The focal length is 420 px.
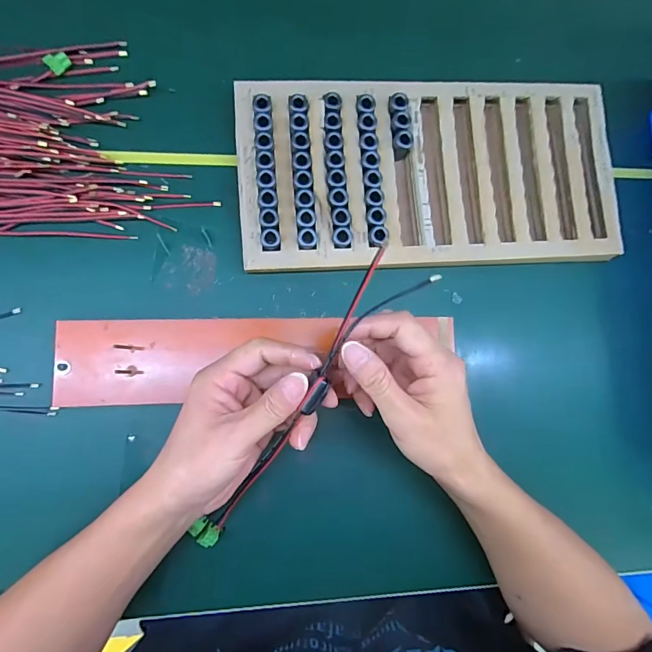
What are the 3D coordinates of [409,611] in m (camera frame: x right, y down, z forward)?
(0.069, 0.238, 0.346)

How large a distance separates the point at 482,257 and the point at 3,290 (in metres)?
0.42

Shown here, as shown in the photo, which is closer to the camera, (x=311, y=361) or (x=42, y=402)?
(x=311, y=361)

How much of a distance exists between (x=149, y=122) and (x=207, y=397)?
0.27 meters

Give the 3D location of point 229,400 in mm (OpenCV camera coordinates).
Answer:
(-68, 53, 294)

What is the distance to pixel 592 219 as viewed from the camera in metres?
0.40

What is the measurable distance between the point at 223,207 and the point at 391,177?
157mm

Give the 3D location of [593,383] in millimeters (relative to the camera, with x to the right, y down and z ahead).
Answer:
(264, 57, 410)

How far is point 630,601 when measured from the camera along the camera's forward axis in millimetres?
322

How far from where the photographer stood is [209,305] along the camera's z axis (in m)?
0.37

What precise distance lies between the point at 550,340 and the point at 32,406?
1.535ft

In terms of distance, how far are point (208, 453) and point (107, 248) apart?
0.21 m

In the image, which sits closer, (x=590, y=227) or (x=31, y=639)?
(x=31, y=639)

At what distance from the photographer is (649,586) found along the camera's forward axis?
808 millimetres

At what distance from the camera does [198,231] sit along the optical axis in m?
0.38

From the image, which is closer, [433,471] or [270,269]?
[433,471]

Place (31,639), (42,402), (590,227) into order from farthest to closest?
(590,227), (42,402), (31,639)

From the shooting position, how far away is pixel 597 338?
1.355 ft

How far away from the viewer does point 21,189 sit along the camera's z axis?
357 mm

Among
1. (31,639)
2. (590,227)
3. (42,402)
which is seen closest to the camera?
(31,639)

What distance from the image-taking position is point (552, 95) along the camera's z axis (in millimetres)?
403

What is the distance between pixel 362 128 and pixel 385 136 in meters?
0.02

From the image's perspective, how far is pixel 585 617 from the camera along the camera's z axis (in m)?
0.31
